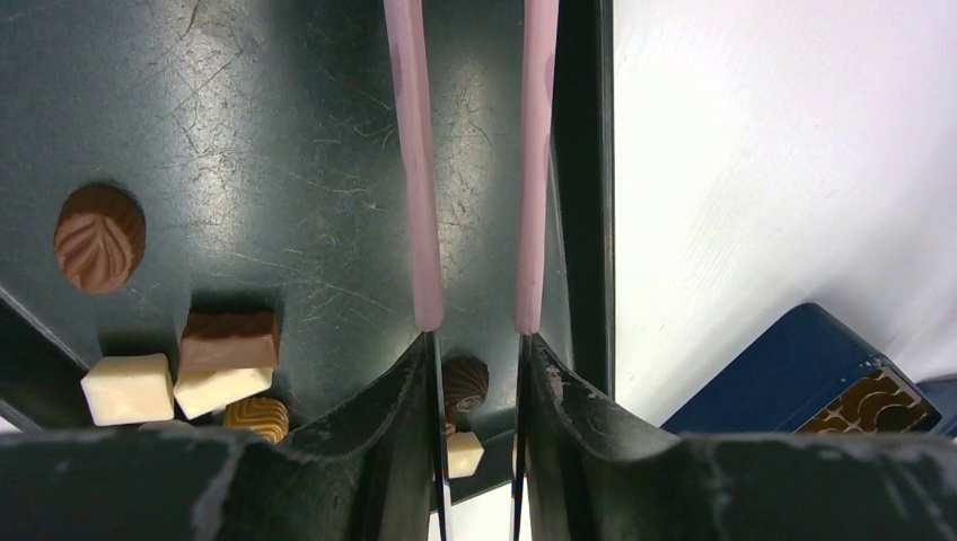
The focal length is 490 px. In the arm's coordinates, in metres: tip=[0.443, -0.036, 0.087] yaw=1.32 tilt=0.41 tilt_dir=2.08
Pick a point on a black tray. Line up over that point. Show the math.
Black tray: pixel (210, 104)
Spot straight below the gripper: (428, 222)
Error right in the picture ≈ -0.068 m
Error up in the picture ≈ 0.056 m
Picture right, in the arm's axes = (cos(yaw), sin(yaw)) = (cos(1.32), sin(1.32)) = (0.248, 0.969)
Picture up, in the arm's axes = (-sin(yaw), cos(yaw)) = (-0.969, 0.248)
Move = error right * picture right + error up * picture up = -0.068 * (0.248, 0.969) + 0.056 * (-0.969, 0.248) = (-0.071, -0.052) m
New position = tip + move = (0.443, -0.036) + (-0.071, -0.052) = (0.372, -0.088) m
Distance to move = sqrt((-0.071)^2 + (-0.052)^2) = 0.088 m
Lined up before the move (within 0.02 m)? 0.088 >= 0.02, so no
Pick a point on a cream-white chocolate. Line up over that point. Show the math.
Cream-white chocolate: pixel (128, 383)
Spot straight below the gripper: (428, 222)
Error right in the picture ≈ -0.126 m
Error up in the picture ≈ -0.041 m
Picture right, in the arm's axes = (cos(yaw), sin(yaw)) = (cos(1.32), sin(1.32)) = (0.248, 0.969)
Picture up, in the arm's axes = (-sin(yaw), cos(yaw)) = (-0.969, 0.248)
Move = error right * picture right + error up * picture up = -0.126 * (0.248, 0.969) + (-0.041) * (-0.969, 0.248) = (0.008, -0.132) m
New position = tip + move = (0.443, -0.036) + (0.008, -0.132) = (0.451, -0.168) m
Distance to move = sqrt(0.008^2 + (-0.132)^2) = 0.132 m
Lined up before the move (within 0.02 m)? 0.132 >= 0.02, so no
